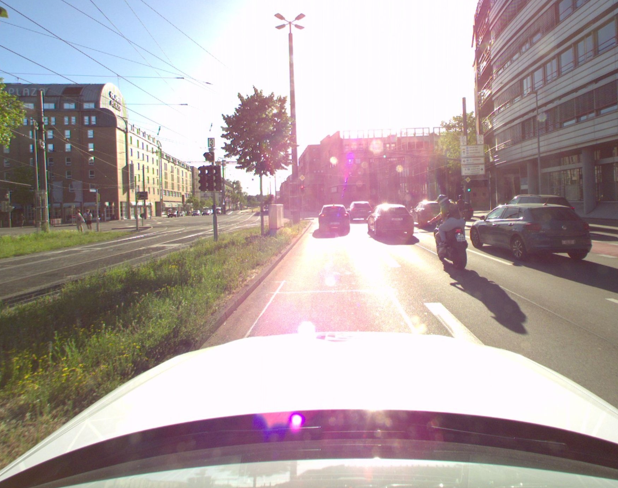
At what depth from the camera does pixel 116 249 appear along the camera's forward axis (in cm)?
1557

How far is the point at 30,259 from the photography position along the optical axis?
13.8 meters

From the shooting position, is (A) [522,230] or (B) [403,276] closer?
(B) [403,276]

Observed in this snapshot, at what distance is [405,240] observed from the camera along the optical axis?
13.1 metres

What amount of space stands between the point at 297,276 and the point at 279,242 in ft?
15.7

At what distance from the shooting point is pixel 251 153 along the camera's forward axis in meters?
13.1

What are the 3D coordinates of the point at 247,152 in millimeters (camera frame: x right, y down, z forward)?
(-2353, -3497, 13087)

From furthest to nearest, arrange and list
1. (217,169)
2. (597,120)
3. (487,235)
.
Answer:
(597,120)
(217,169)
(487,235)

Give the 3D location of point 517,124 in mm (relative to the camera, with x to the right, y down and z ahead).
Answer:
(16570, -9298, 24896)

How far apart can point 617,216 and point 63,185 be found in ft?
288

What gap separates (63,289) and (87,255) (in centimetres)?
698

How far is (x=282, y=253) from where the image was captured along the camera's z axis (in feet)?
32.7

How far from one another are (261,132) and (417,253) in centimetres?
722

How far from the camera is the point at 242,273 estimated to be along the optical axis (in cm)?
737

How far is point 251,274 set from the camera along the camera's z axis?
7.10 m

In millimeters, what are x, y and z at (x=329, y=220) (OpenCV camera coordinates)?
(1117, -1276, 17956)

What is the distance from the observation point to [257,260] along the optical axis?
848 cm

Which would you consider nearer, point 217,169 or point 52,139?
point 217,169

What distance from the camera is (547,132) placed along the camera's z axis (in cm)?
2125

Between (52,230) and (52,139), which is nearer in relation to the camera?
(52,230)

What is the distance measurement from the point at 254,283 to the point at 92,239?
18.0 meters

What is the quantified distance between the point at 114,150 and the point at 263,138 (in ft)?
237

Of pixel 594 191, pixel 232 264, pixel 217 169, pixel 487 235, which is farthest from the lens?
pixel 594 191
